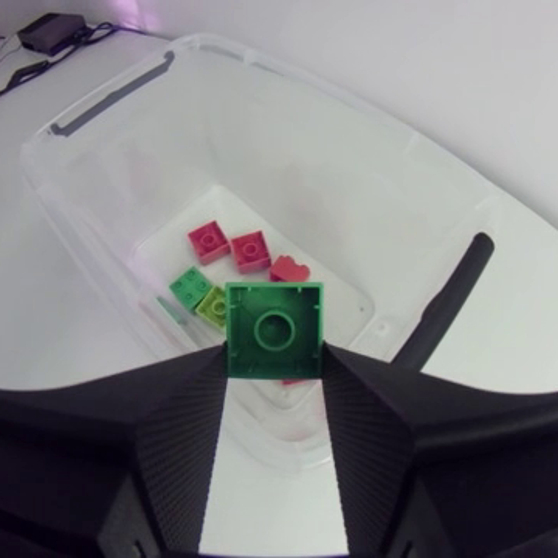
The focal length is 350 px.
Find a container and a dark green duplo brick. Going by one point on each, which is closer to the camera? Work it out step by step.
Container: at (216, 137), depth ≈ 34.2 cm
Dark green duplo brick: at (273, 309), depth ≈ 10.6 cm
Comparison: 10.6 < 34.2
Closer: dark green duplo brick
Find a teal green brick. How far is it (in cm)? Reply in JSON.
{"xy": [191, 287], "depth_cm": 31.5}
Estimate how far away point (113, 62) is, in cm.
55.1
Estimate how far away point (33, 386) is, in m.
0.287
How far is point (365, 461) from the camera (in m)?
0.061
